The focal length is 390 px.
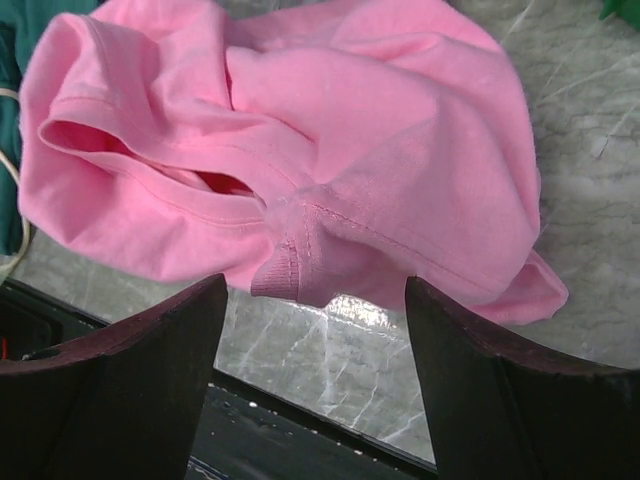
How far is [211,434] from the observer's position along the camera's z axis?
0.947 feet

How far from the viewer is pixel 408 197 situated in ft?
0.456

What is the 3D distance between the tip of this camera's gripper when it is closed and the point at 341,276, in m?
0.017

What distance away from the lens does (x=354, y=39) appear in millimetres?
182

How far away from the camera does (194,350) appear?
0.376 feet

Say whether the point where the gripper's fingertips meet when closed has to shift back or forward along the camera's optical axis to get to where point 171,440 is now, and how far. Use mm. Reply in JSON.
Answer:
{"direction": "back", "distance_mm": 50}

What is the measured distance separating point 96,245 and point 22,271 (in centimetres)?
23.4

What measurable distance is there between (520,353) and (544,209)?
15.8cm

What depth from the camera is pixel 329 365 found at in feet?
0.837

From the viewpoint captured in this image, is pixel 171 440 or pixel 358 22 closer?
pixel 171 440

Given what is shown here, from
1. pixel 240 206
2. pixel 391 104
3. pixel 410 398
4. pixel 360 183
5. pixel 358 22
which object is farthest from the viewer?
pixel 410 398

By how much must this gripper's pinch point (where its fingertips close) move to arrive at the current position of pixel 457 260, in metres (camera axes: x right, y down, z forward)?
(0.056, -0.010, 0.005)

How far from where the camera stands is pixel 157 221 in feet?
0.781

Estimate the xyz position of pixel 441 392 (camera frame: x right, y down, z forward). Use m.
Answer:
(0.030, 0.040, 0.102)

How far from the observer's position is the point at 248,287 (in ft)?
0.734

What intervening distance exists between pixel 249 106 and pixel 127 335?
15.9 cm

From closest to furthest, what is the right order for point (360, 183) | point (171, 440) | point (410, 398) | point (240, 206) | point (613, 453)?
point (613, 453) → point (171, 440) → point (360, 183) → point (240, 206) → point (410, 398)

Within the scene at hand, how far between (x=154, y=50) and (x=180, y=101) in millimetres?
59

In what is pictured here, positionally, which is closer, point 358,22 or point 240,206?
point 358,22

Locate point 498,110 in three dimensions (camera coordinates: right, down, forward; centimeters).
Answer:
(7.0, -5.3, 16.1)

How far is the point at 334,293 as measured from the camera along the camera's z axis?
14.1cm

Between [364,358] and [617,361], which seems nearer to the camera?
[617,361]

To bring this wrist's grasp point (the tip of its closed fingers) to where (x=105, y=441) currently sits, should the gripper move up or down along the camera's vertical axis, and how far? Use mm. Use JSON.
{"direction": "down", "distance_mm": 19}

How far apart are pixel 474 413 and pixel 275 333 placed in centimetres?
20.6

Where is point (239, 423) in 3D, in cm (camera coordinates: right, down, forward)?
(-6.3, 13.3, 28.0)

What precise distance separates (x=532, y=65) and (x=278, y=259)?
18.4 cm

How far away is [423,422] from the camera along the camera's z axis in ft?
0.756
